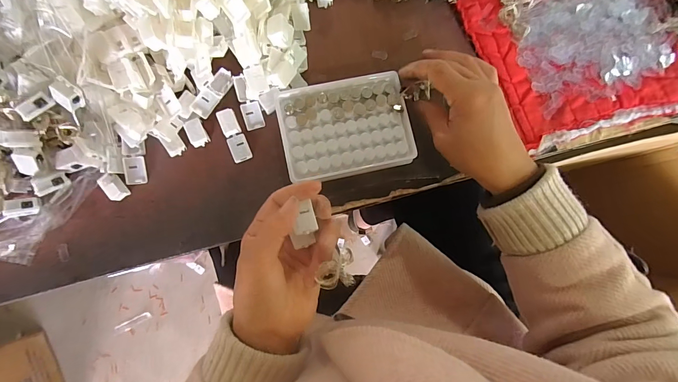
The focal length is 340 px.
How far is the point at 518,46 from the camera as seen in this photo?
0.391m

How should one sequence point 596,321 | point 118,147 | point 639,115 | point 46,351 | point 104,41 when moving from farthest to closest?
1. point 46,351
2. point 639,115
3. point 118,147
4. point 104,41
5. point 596,321

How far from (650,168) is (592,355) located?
0.673m

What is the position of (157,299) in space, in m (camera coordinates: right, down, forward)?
(-0.536, 0.322, 1.016)

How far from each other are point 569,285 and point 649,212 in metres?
0.680

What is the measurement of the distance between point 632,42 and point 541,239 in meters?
0.290

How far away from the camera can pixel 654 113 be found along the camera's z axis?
15.44 inches

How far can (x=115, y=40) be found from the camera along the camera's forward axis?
31.3 cm

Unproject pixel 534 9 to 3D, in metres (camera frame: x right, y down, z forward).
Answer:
(0.223, -0.207, 0.392)

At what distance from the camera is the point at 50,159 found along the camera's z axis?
323 millimetres

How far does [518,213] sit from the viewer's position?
291 millimetres

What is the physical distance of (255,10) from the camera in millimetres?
336

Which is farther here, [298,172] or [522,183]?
[298,172]

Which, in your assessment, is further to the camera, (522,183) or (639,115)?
(639,115)

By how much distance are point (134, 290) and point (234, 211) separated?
0.853 meters

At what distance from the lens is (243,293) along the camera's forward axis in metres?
0.257

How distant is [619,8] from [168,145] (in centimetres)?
52.1

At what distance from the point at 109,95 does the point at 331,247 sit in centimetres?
25.4

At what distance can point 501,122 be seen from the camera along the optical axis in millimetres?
290

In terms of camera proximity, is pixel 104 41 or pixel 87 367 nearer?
pixel 104 41

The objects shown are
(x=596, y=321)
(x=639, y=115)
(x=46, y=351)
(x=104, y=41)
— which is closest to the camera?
(x=596, y=321)

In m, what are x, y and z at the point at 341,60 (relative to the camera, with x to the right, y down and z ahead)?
(0.003, -0.147, 0.387)

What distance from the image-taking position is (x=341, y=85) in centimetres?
35.4
